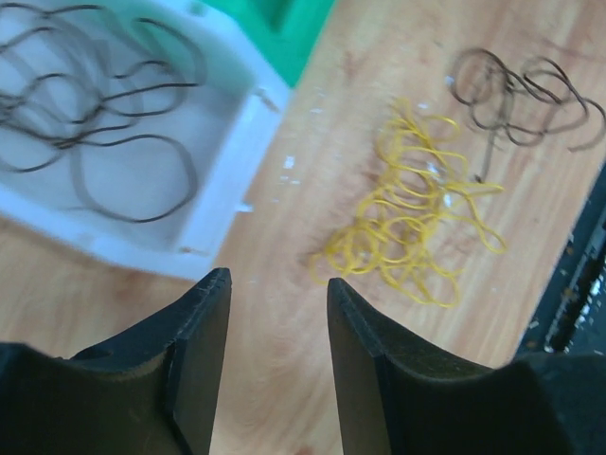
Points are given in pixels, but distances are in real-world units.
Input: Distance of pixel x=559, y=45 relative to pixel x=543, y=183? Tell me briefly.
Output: I get 10.0 centimetres.
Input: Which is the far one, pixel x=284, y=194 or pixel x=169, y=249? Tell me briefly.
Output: Looks like pixel x=284, y=194.
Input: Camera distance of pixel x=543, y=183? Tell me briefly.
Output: 30.6 centimetres or so.
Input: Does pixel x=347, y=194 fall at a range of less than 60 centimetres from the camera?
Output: Yes
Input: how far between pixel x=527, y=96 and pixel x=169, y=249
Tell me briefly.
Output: About 27.0 centimetres, straight-line.
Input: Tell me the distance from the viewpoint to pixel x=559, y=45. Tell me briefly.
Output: Close to 30.5 centimetres.
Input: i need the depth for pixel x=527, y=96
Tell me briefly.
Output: Approximately 30.1 centimetres.
